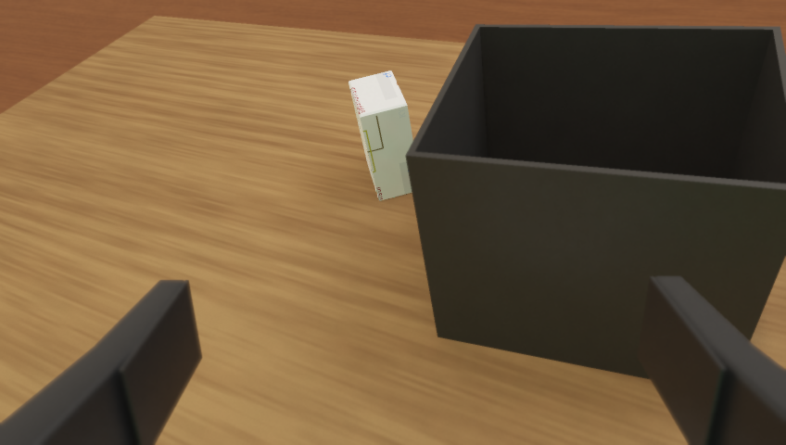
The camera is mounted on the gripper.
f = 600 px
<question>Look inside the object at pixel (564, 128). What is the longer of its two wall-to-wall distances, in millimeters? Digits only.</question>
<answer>101</answer>
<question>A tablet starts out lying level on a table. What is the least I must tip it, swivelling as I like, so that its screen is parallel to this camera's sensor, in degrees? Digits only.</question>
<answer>48</answer>
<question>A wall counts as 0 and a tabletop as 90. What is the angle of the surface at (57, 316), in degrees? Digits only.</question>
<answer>90</answer>
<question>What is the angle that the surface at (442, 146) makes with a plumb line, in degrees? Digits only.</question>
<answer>0</answer>
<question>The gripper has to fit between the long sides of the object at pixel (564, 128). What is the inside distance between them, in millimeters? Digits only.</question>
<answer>82</answer>
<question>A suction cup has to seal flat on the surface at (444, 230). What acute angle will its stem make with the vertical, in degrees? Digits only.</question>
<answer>90</answer>
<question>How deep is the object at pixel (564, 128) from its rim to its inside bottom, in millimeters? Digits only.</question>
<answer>90</answer>
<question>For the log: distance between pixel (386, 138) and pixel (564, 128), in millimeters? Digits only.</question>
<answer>83</answer>
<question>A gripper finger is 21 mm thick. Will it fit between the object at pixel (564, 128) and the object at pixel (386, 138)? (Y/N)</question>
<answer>Y</answer>
